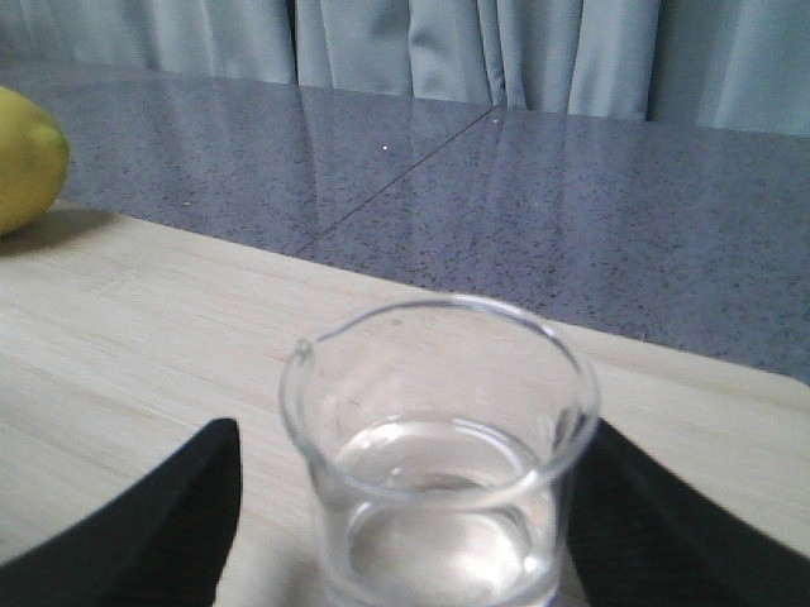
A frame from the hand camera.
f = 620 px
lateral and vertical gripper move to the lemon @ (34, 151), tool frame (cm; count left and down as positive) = (15.0, -3.5)
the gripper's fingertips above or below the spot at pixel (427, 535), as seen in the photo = above
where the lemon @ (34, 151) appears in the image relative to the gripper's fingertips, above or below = above
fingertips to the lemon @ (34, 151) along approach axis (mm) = 160
